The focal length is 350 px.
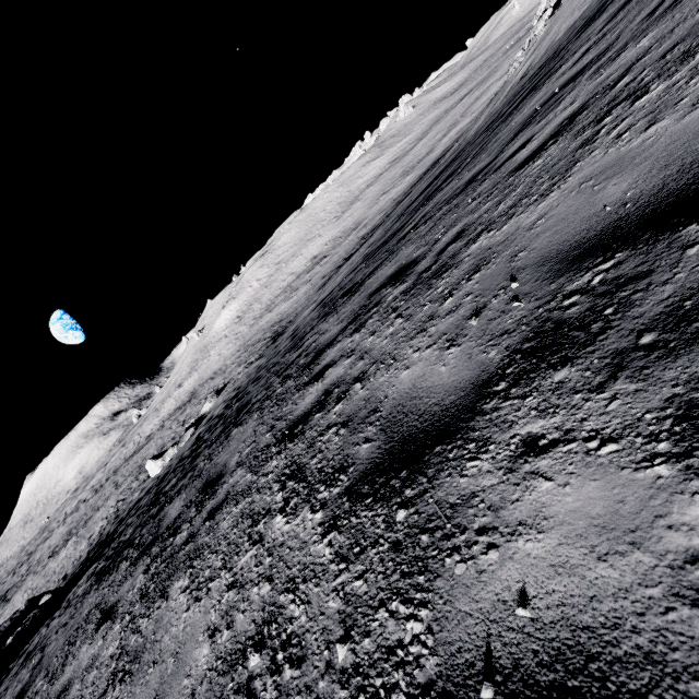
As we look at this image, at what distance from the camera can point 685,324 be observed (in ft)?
3.59

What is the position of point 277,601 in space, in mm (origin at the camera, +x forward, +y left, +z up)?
(1765, 361, -1271)

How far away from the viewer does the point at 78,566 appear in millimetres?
20797

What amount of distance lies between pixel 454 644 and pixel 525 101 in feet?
32.1

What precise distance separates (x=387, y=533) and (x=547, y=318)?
123 centimetres

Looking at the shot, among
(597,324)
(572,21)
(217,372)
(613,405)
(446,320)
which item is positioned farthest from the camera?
(217,372)

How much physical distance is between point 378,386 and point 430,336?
0.55m

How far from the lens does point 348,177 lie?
250 feet

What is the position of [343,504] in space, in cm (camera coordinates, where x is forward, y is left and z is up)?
(193, 3, -85)

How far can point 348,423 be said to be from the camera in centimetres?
268

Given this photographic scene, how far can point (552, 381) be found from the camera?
1.36 m

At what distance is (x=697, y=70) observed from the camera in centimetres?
227

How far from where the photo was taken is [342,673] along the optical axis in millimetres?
1181

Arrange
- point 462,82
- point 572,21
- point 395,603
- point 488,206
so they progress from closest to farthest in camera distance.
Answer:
1. point 395,603
2. point 488,206
3. point 572,21
4. point 462,82

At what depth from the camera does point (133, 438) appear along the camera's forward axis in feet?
239

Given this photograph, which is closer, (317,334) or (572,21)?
(317,334)

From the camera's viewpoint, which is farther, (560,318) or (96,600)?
(96,600)

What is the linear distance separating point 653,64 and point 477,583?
4.32 meters

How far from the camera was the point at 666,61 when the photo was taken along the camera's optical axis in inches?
111

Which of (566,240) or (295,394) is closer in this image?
(566,240)

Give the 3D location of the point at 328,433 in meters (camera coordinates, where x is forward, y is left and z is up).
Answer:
(2.88, 0.18, -0.69)

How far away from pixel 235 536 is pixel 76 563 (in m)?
30.6

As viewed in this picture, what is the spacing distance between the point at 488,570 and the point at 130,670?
314 centimetres
